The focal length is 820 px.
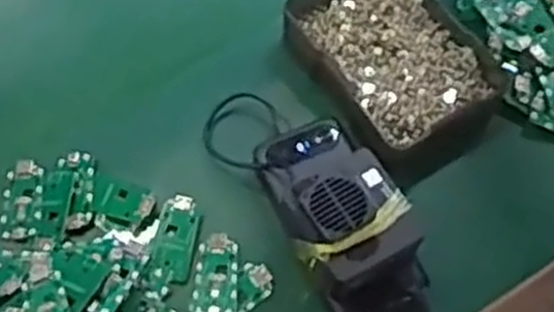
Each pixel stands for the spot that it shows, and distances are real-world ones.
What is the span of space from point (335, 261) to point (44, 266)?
0.215 m

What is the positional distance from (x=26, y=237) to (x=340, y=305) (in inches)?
9.51

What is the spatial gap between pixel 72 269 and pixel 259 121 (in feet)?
0.601

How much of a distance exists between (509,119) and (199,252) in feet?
0.914

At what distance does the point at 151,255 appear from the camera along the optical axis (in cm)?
60.3

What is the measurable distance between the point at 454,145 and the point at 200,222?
0.679 ft

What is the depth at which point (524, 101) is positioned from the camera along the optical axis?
66.4 cm

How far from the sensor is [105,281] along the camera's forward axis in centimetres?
58.0

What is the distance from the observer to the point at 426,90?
0.646m

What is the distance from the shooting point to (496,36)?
2.262 feet

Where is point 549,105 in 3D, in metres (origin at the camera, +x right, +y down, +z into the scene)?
(0.218, -0.040, 0.662)

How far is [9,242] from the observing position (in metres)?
0.611

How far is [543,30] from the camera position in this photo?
0.684 m

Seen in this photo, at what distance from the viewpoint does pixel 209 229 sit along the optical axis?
2.035 feet

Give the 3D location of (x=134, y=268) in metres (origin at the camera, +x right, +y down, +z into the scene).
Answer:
(-0.104, 0.082, 0.594)

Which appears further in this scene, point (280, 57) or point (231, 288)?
point (280, 57)

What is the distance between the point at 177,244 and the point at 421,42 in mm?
257

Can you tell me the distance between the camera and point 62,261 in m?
0.592

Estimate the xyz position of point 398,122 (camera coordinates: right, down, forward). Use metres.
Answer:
(0.093, -0.026, 0.631)
